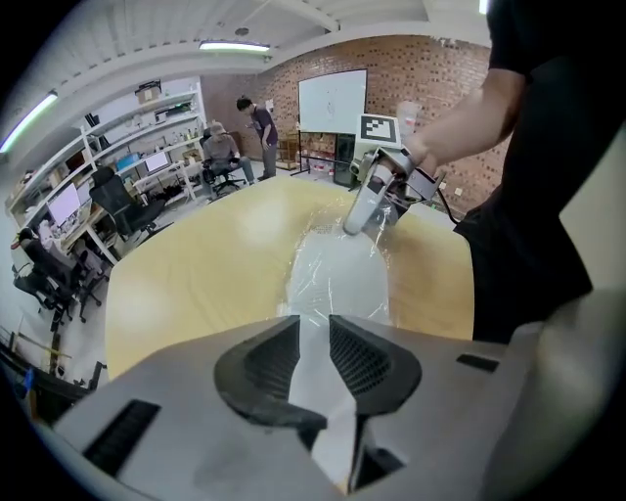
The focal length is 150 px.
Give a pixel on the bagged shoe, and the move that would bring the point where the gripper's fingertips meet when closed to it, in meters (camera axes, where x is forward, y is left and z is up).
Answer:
(337, 270), offset (0.072, -0.022, 0.023)

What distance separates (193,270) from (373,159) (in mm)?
326

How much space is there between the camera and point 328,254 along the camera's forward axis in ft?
0.64

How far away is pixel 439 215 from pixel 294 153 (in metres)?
3.00

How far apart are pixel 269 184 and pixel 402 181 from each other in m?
0.38

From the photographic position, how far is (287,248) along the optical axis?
0.23m

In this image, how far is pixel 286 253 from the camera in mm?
226

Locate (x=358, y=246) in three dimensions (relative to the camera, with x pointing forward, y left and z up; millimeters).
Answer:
(205, -64, 0)

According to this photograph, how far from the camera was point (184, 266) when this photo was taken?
0.20 metres

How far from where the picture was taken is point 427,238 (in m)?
0.25

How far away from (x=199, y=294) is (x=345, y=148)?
2.46 meters

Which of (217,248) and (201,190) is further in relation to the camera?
(201,190)

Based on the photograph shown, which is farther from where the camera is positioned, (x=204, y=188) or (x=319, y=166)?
(x=319, y=166)

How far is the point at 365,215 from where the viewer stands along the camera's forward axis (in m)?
0.20

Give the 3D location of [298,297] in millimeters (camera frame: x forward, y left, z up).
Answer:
(164, 17, -60)

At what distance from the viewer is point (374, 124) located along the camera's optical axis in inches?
7.09

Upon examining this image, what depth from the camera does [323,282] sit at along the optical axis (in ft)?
0.57

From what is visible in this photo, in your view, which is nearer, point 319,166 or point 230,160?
point 230,160
